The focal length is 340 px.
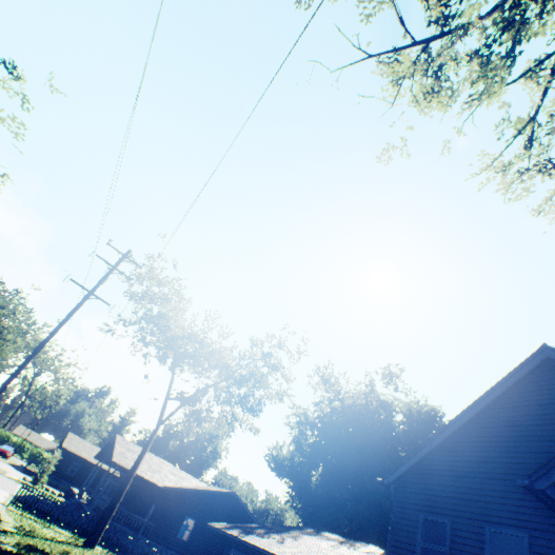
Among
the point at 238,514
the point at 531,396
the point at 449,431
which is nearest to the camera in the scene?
the point at 531,396

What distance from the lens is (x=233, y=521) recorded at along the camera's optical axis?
1097 inches

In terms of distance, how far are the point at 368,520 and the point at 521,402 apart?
114 feet

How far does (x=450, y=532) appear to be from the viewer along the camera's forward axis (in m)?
9.50

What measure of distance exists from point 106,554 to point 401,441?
33933mm

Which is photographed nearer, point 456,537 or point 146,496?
point 456,537

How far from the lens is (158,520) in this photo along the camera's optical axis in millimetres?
24868

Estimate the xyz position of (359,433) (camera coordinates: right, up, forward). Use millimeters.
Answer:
(9958, -19298, 40437)

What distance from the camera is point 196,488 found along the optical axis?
87.9 feet

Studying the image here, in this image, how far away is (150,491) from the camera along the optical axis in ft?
98.3

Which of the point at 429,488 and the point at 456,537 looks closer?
the point at 456,537

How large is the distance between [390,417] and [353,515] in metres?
12.0

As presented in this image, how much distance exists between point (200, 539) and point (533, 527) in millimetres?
26650

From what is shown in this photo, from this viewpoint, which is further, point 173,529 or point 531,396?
point 173,529

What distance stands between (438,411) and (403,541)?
34.8m

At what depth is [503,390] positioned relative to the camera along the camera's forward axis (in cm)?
1078

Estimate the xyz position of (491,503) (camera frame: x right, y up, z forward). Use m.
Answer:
(5.97, -6.39, 9.26)

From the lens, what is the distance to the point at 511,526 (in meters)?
8.61

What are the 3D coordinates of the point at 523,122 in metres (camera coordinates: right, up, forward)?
(7.10, 4.41, 10.43)

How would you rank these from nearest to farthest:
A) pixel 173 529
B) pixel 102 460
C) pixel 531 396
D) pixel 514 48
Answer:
pixel 514 48 → pixel 531 396 → pixel 173 529 → pixel 102 460

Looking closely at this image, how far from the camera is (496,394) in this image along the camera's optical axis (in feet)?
35.7

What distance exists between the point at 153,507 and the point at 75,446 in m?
27.5

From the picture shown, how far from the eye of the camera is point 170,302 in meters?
24.9
